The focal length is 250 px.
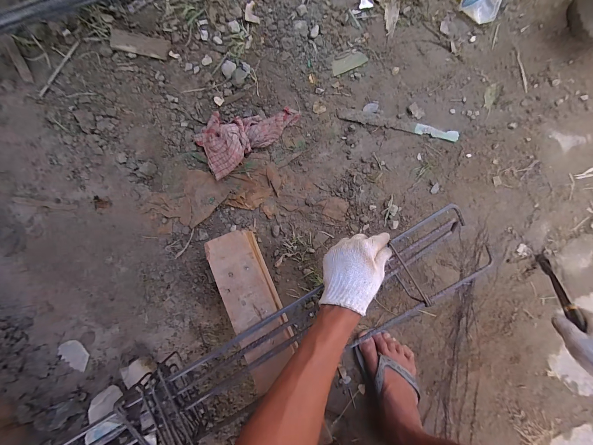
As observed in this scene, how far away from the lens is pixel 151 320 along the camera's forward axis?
22.87 inches

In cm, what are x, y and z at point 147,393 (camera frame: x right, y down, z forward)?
(-24.0, 27.6, 40.9)

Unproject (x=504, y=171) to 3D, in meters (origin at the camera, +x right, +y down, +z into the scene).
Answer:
(0.521, -0.128, 0.636)

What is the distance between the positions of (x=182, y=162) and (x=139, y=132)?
136 millimetres

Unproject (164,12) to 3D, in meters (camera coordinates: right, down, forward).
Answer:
(-0.334, -0.532, 0.644)

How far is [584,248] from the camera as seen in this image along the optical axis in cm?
60.2

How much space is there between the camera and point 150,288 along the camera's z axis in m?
0.591

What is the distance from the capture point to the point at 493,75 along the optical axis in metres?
0.658

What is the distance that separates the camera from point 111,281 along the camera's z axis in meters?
0.592

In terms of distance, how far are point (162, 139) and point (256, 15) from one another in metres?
0.395

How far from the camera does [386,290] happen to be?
1.970ft

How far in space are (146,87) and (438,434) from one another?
103.7 cm

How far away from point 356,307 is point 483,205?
1.582 feet

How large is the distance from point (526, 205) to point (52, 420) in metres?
1.151

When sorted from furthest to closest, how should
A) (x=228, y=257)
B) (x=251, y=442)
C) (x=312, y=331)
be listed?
1. (x=228, y=257)
2. (x=312, y=331)
3. (x=251, y=442)

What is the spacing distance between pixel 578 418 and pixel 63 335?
3.841ft

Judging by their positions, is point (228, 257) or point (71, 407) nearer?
point (228, 257)

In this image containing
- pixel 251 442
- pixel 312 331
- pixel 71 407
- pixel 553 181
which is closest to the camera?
pixel 251 442

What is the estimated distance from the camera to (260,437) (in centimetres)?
26.4

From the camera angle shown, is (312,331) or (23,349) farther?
(23,349)

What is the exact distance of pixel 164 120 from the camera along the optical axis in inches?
24.24

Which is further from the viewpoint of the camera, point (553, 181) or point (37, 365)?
point (553, 181)

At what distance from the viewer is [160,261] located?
0.595 meters
